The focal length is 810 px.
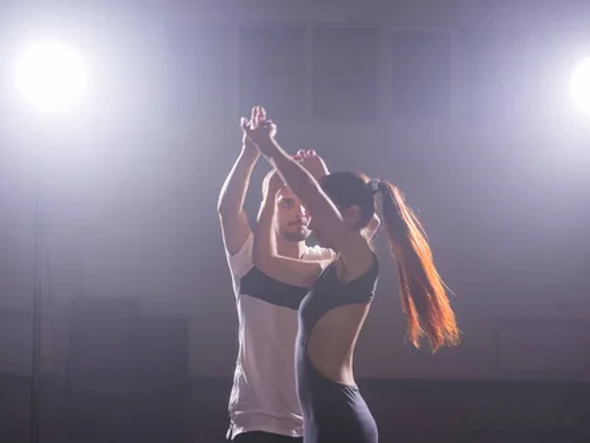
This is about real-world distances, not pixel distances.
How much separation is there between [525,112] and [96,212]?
3870mm

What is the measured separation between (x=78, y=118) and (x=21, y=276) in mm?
1492

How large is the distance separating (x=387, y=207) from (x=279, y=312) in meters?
0.48

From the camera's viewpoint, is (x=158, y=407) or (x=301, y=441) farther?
(x=158, y=407)

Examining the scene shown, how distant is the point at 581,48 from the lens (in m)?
7.06

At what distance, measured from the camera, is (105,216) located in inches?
282

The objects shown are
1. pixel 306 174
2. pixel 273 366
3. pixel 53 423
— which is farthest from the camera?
pixel 53 423

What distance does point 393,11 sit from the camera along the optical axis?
717 centimetres

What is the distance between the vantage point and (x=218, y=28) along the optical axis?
23.4 feet

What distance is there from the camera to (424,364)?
23.2ft

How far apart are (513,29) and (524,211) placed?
62.2 inches

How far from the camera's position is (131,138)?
7.14 metres

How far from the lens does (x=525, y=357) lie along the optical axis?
23.3ft

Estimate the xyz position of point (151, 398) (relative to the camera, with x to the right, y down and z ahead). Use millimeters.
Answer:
(-1135, 1402, 6412)

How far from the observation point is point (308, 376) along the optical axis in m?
2.09

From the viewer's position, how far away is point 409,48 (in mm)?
7245

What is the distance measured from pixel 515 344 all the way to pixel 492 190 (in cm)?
136

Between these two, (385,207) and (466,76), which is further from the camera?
(466,76)

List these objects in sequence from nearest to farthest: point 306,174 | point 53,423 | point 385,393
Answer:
1. point 306,174
2. point 53,423
3. point 385,393

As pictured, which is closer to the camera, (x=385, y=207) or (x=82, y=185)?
(x=385, y=207)

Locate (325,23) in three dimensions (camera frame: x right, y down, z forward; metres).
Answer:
(0.27, -1.75, 7.17)

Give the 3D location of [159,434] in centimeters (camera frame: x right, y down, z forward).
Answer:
(-88, 139, 528)

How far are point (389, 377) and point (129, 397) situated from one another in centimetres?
224
